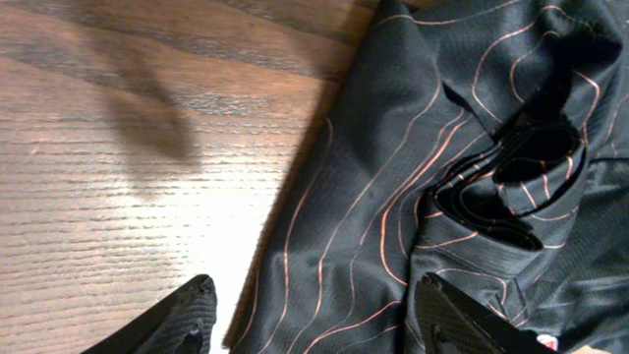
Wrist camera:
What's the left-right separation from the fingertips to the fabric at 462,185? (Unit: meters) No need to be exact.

0.07 meters right, roughly.

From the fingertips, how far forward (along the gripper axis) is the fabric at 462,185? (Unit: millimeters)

62 millimeters.

